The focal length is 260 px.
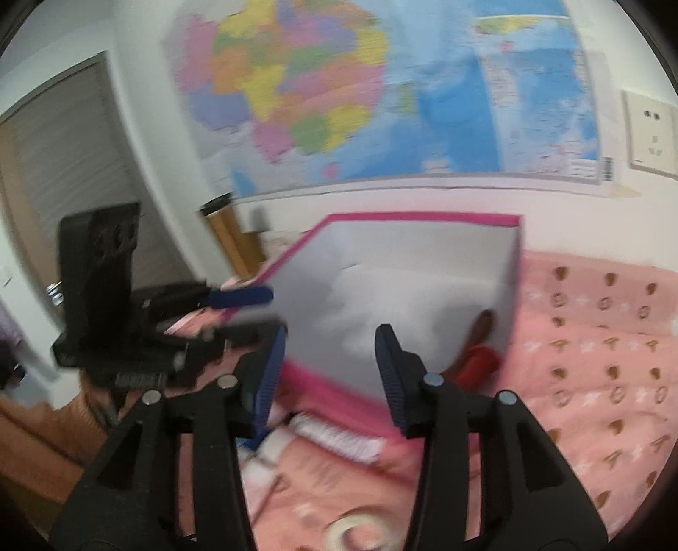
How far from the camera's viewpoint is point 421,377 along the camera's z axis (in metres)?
0.078

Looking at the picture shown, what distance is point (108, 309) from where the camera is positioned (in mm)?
125

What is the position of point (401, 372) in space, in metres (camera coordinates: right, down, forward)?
(0.025, 0.037, 0.083)

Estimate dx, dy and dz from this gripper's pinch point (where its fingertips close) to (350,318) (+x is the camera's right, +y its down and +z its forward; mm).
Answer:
(28, 39, 234)

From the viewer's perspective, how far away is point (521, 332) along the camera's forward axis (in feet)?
0.772

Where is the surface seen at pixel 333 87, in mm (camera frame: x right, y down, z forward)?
(5, -254, 313)

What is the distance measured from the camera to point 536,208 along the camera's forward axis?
237mm

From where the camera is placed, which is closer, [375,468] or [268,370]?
[268,370]

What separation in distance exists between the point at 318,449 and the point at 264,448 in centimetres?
5.4

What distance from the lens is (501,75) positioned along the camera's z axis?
173 mm

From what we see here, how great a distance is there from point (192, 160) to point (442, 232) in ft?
2.650

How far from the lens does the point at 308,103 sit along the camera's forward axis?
356 millimetres

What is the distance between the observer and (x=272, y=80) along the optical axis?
14.31 inches

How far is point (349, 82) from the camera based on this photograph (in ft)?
0.966

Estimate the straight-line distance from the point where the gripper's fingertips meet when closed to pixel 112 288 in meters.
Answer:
0.150

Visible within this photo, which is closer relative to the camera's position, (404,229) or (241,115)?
(404,229)

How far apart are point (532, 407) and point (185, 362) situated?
0.282 m

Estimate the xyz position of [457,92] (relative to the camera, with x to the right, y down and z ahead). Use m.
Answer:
(0.144, -0.195, 0.220)

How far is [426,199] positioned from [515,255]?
0.480 feet

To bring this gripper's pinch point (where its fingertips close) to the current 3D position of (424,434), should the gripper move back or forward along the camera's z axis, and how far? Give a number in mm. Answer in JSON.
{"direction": "back", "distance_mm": 66}

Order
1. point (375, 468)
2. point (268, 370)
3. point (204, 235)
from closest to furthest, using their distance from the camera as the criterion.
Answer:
point (268, 370)
point (375, 468)
point (204, 235)

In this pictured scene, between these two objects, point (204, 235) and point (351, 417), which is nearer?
point (351, 417)

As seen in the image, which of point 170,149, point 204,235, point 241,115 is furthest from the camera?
point 204,235

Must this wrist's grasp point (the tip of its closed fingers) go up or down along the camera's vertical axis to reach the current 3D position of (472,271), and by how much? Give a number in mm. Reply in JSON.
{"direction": "up", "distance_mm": 27}

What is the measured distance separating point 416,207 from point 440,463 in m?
0.357

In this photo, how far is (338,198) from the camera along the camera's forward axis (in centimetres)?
44.9

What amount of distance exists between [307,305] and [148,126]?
1.143m
